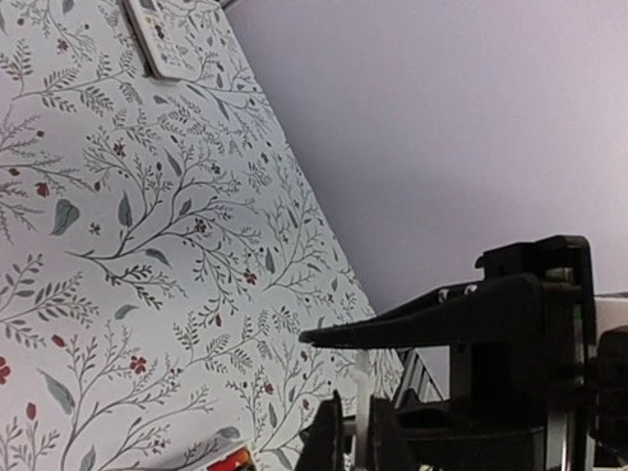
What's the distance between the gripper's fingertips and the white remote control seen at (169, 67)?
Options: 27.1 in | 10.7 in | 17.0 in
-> 17.0 in
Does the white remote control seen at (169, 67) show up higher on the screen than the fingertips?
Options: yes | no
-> yes
